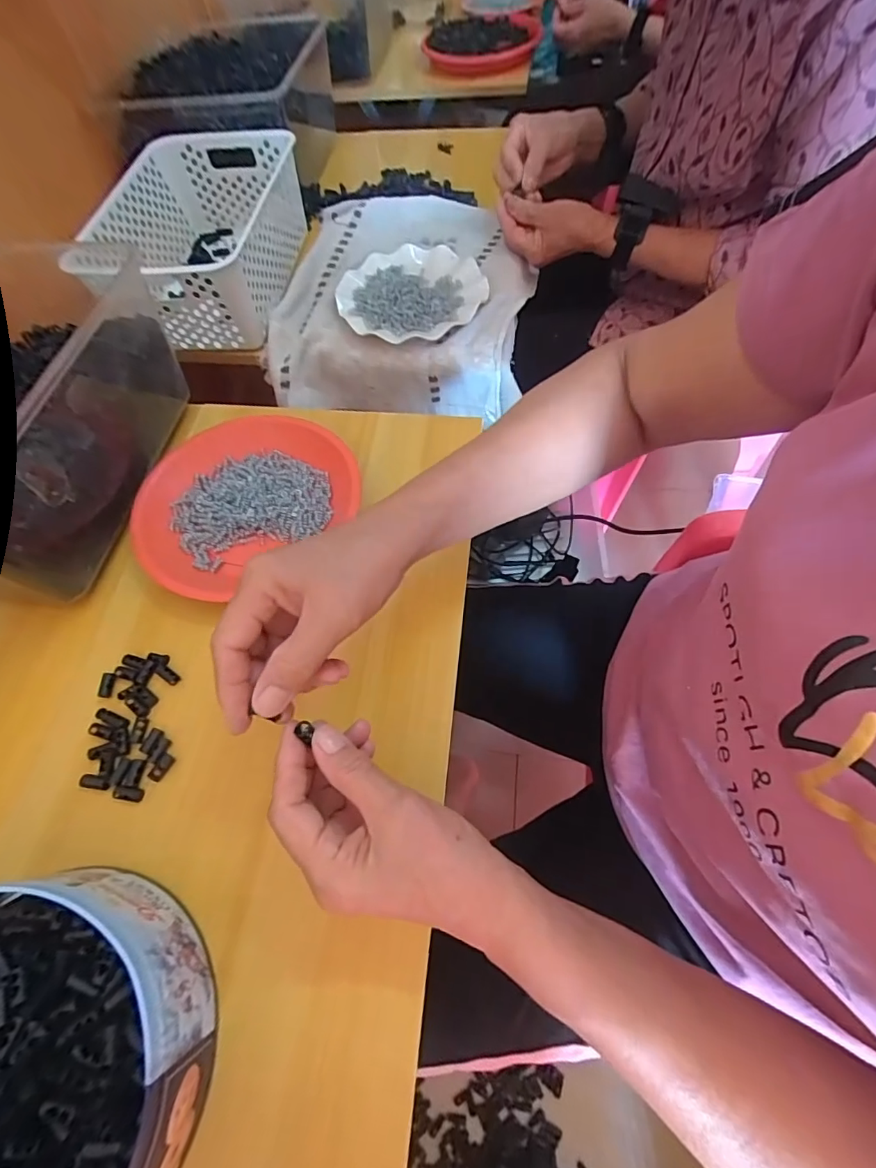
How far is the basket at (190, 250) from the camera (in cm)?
63.0
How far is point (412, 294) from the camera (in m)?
0.603
